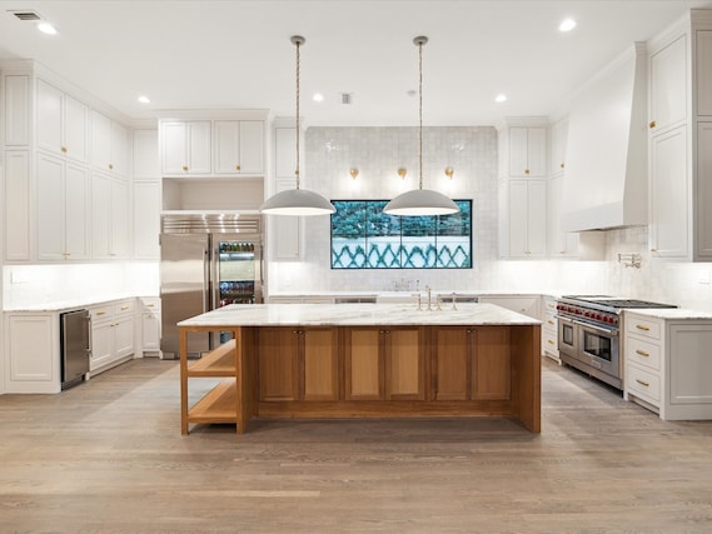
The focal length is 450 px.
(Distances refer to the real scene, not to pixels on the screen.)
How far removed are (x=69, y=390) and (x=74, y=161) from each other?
2.64 meters

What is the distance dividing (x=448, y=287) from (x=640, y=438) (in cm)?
365

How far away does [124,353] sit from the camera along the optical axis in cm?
598

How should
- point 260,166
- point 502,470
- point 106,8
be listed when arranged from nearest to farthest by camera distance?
point 502,470, point 106,8, point 260,166

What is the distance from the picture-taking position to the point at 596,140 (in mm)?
4900

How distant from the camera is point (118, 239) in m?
6.30

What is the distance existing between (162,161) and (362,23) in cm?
355

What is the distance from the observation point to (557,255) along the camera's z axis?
20.5 ft

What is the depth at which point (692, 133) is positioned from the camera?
3.79 meters

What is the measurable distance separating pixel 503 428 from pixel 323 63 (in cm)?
385

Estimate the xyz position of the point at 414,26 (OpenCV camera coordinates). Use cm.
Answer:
(51, -210, 394)

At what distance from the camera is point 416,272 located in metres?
6.85

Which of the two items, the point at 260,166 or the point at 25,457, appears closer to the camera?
the point at 25,457

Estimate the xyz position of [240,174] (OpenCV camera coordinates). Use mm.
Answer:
(-1547, -1246, 6094)

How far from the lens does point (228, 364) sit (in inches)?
148

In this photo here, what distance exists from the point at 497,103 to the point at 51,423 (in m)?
5.91

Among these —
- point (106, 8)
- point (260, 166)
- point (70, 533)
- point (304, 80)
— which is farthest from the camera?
point (260, 166)

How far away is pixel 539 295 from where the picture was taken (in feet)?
20.3

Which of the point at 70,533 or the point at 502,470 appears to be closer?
the point at 70,533

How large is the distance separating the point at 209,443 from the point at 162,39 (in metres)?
3.56

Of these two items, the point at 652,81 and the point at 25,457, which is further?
the point at 652,81

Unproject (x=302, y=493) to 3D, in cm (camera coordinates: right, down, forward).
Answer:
(-32, 134, 267)

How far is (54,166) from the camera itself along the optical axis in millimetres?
5053
